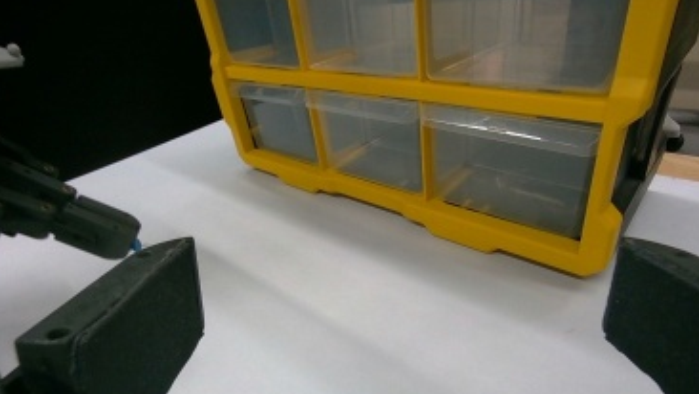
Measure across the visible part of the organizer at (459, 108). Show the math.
True size: about 40.0 cm
Edges: (233, 134), (659, 134)
Size in pixels = 659 - 233 = 426 px
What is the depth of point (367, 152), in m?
0.36
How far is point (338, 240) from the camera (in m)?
0.35
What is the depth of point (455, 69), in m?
0.27
